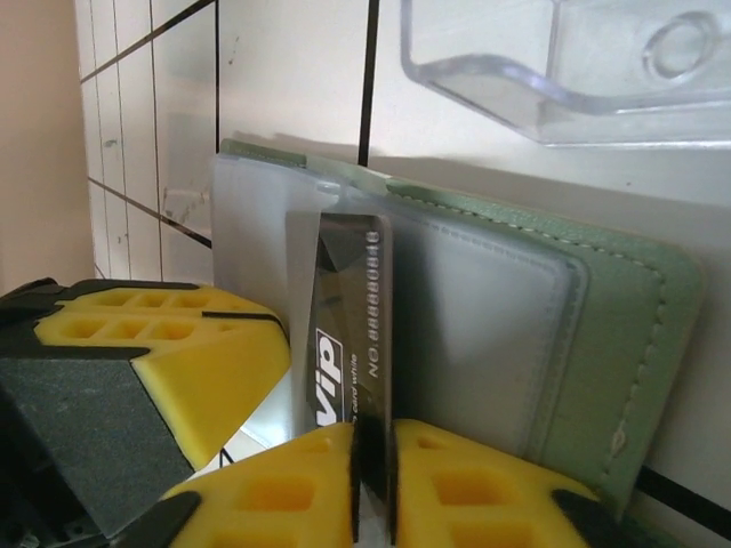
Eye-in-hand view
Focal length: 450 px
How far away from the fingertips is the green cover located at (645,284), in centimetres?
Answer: 5.9 centimetres
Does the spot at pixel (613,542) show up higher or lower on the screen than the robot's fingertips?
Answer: lower
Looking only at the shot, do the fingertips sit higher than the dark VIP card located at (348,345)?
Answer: no
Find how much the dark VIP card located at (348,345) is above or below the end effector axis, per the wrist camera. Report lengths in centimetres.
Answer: up by 1.8 centimetres
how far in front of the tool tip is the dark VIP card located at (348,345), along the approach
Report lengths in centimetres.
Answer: 0.9 centimetres
